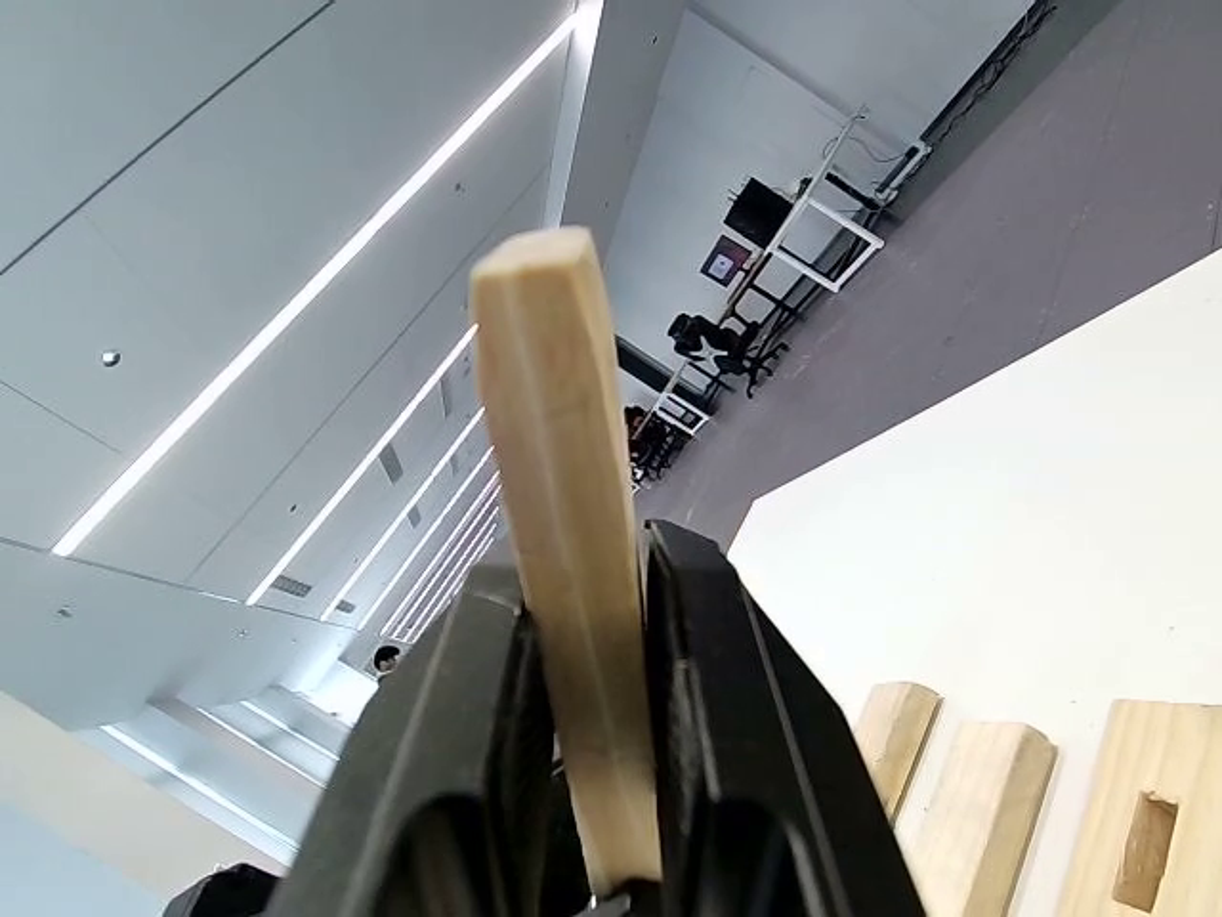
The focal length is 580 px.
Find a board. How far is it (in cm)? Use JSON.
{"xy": [545, 339], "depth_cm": 6.0}
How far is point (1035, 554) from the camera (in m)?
0.317
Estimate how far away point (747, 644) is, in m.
0.068
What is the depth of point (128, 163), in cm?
167.2
